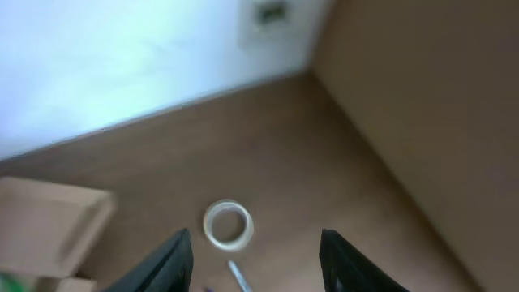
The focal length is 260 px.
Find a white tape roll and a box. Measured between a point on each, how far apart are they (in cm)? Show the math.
White tape roll: pixel (228, 224), depth ≈ 54.7 cm
Box: pixel (48, 229), depth ≈ 43.8 cm
Difference across the image ≈ 29.2 cm
Depth difference = 54.7 − 43.8 = 10.9 cm
Distance = √(difference across the image² + depth difference²) = √(29.2² + 10.9²) = 31.2 cm
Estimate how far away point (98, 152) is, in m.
0.59
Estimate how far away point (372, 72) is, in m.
0.61
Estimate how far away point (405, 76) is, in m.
0.54
